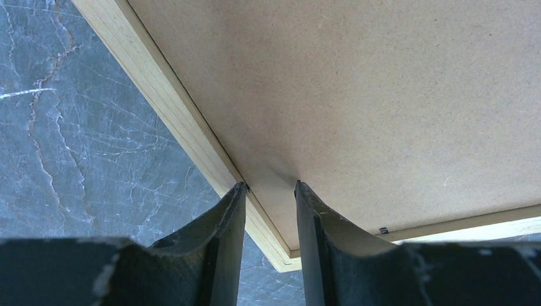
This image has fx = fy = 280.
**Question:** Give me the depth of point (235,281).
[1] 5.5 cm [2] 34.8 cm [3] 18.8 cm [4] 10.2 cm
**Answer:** 4

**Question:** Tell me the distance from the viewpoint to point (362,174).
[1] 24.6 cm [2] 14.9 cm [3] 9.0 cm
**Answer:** 2

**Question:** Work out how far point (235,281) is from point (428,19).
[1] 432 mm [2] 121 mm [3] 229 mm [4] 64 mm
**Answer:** 2

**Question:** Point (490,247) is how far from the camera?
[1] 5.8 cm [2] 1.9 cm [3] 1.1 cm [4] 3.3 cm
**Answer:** 4

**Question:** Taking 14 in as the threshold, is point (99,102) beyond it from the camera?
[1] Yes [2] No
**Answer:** 2

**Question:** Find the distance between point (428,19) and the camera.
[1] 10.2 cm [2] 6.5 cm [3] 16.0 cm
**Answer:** 1

